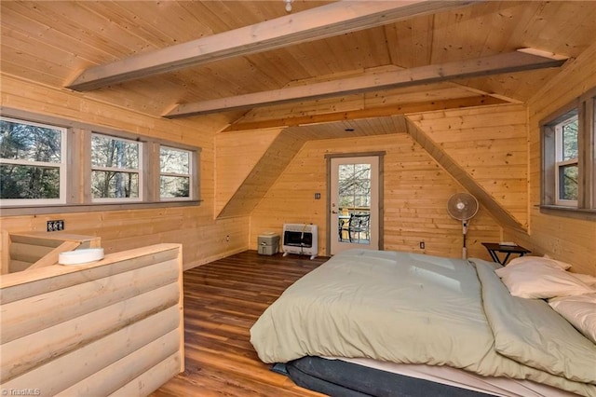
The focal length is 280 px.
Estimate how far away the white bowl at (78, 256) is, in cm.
151.0
